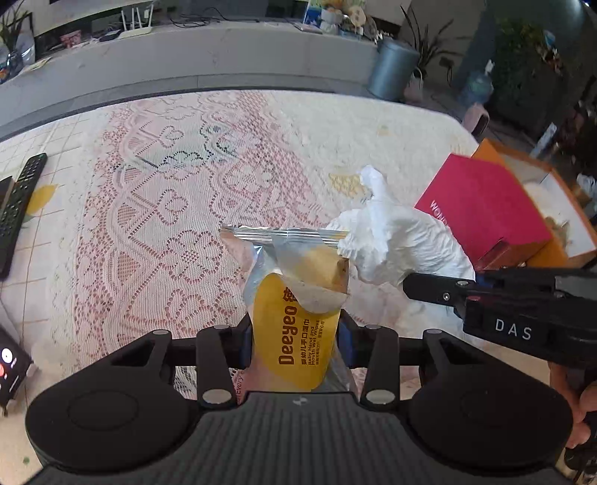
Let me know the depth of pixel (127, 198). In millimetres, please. Maybe 275 mm.
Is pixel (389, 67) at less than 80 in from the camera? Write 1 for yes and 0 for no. 1
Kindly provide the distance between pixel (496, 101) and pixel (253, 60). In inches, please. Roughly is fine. It comes to 91 in.
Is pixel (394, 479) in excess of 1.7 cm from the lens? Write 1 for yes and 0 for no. 1
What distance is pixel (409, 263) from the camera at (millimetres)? It's roughly 168 mm from the lens.
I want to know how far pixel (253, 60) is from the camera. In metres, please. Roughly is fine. 1.32 m, roughly.
